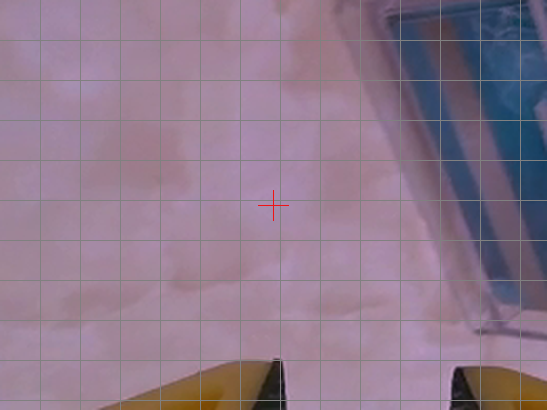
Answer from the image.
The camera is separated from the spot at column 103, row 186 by 16.9 cm.
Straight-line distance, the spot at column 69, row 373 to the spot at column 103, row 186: 3.9 cm.
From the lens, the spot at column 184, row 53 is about 17.0 cm away.
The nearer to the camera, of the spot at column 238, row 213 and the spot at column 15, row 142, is the spot at column 15, row 142.
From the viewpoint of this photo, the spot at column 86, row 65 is 16.1 cm away.
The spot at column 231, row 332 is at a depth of 19.2 cm.
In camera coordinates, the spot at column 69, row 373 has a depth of 17.6 cm.
